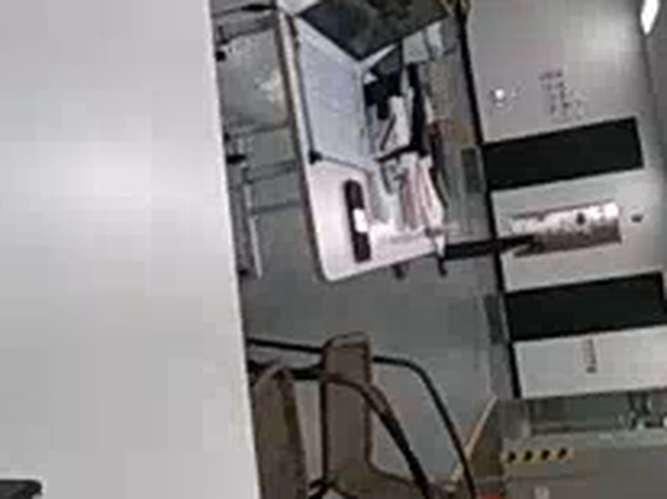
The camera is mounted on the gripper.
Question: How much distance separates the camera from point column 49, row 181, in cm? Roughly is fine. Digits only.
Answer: 41

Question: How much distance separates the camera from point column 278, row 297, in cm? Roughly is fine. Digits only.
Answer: 280

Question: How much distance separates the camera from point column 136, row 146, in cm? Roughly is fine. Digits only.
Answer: 50

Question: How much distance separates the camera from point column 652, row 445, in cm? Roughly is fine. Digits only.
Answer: 722

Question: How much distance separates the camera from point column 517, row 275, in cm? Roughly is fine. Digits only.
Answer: 876

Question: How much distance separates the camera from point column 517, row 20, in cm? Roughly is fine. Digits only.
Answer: 810

